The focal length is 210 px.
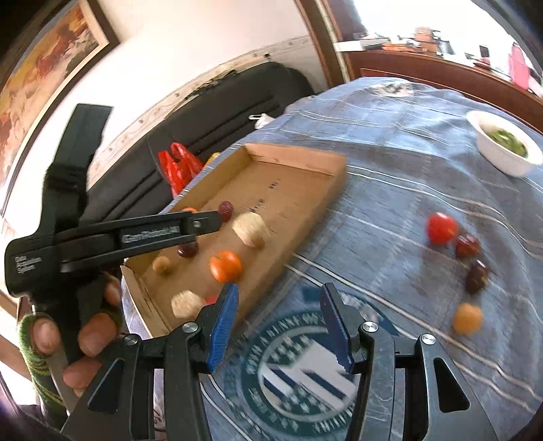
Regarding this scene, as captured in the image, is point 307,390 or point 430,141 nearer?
point 307,390

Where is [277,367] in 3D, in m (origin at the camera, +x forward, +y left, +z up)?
(0.153, 0.000, -0.115)

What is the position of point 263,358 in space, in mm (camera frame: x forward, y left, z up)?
(161, 12, -111)

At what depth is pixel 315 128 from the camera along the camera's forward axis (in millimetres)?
380

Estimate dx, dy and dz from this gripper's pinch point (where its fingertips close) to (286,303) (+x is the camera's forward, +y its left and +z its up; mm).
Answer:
(60, -8, -29)

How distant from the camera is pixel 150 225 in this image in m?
0.09

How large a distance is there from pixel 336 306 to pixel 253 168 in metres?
0.31

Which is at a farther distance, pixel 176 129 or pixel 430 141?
pixel 176 129

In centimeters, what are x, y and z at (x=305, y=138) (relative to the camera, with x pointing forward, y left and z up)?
(36.6, -5.4, 18.1)

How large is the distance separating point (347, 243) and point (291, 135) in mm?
277

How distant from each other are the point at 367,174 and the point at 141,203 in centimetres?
125.8

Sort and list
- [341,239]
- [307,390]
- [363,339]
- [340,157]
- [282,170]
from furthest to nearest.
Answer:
[282,170], [340,157], [341,239], [307,390], [363,339]

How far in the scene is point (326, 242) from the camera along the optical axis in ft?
0.71

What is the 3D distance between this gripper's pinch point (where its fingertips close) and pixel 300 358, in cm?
7.5

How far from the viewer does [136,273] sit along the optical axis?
0.903 feet

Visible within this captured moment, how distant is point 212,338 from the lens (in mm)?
72

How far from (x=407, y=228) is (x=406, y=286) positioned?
0.07 m

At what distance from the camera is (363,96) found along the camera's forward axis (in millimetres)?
397

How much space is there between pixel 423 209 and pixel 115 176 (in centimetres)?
144.2

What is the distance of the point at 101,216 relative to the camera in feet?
3.32

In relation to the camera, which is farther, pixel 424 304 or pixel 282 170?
pixel 282 170

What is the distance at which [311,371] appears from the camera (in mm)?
142

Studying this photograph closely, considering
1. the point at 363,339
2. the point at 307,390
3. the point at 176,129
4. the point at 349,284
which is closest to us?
the point at 363,339

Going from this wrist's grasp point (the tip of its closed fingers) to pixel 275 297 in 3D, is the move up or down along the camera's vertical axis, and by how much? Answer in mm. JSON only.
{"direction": "down", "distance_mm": 26}

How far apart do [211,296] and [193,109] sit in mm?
1171

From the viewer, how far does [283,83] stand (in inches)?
40.68

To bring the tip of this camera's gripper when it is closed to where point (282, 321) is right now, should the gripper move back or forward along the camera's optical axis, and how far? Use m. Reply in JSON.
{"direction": "forward", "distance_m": 0.050}
